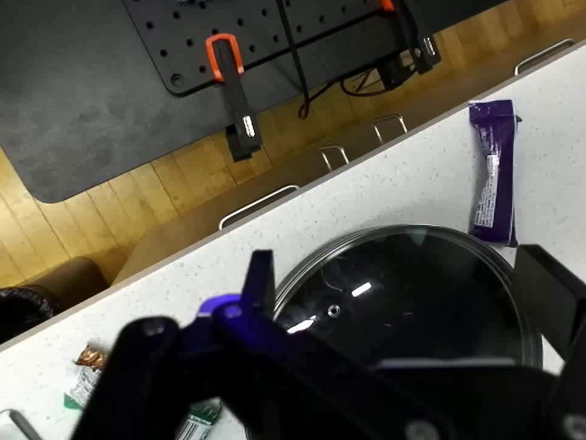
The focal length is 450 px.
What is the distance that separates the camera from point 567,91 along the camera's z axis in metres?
0.460

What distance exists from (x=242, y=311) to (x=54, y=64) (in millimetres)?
371

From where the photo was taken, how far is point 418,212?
0.437 meters

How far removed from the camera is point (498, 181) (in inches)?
16.47

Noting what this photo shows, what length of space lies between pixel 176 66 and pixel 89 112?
87 mm

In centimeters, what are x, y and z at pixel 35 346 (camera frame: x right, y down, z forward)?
(-20.8, 10.2, 37.1)

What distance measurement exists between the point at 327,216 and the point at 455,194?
0.136 meters

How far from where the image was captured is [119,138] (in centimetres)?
41.0

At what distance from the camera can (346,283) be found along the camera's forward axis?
1.381 ft

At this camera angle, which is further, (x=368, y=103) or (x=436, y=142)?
(x=368, y=103)

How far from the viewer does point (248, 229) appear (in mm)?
399

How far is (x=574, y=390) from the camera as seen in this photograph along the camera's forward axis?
0.247 ft

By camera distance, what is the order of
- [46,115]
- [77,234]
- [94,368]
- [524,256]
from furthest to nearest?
1. [77,234]
2. [46,115]
3. [94,368]
4. [524,256]

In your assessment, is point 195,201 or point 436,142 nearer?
point 436,142

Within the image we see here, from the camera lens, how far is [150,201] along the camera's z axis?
1.214 metres

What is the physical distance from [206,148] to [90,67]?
0.839 meters

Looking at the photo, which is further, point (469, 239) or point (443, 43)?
point (443, 43)

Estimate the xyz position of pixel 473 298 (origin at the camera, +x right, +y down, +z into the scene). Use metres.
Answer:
(0.179, 0.078, 0.436)

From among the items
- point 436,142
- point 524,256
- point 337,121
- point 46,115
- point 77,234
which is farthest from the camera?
point 337,121

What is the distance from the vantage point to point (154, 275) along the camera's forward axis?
386mm

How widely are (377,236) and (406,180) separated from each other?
3.71 inches

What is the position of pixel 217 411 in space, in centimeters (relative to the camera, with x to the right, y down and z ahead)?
(-6.6, 16.8, 39.7)

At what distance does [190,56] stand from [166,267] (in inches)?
7.55
